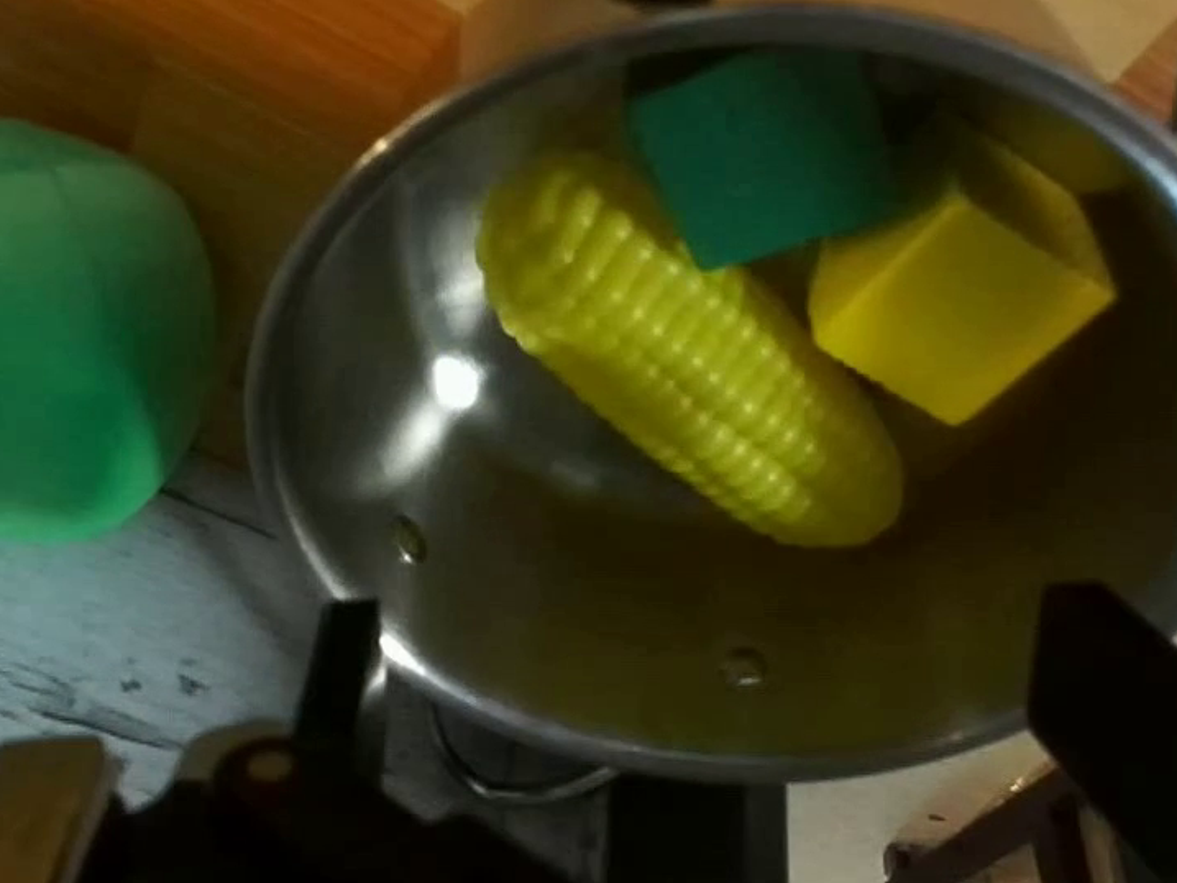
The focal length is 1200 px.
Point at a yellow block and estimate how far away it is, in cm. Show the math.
Position in the image: (956, 292)
Edges: (898, 222), (1038, 361)
Span in the image = sqrt((1038 - 898)^2 + (361 - 222)^2) = 197 px
True span: about 2.8 cm
Distance = focal length * true span / span in the image = 1200 * 2.8 / 197 = 17.1 cm
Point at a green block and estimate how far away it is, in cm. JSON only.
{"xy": [759, 140], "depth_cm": 15.7}
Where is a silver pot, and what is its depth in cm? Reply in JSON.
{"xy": [650, 640], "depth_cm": 19.9}
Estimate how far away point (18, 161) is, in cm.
17.7
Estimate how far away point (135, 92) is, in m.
0.201
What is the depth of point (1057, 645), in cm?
15.5
